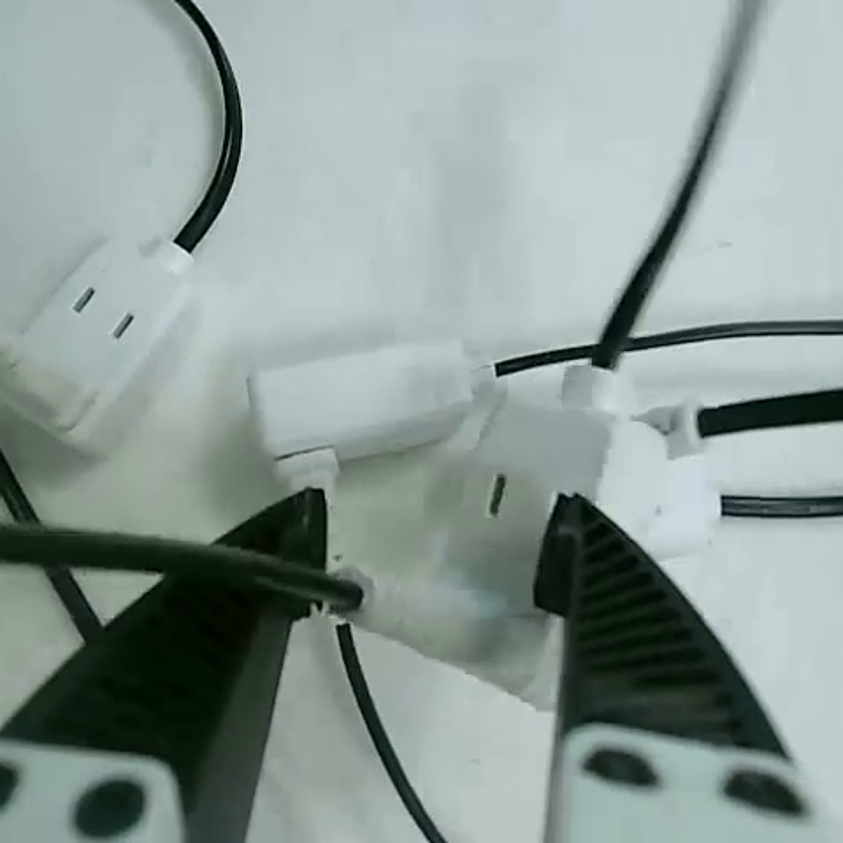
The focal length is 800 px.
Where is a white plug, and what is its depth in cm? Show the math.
Pixel: (83, 367)
Edges: (23, 415), (183, 280)
Size in the image = √((183 − 23)² + (415 − 280)²) = 209 px
Real size ≈ 5.1 cm
Distance = focal length × real size ÷ size in the image = 800 × 5.1 ÷ 209 = 19.5 cm
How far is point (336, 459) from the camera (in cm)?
17.6
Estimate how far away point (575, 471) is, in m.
0.148
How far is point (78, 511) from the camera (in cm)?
20.6
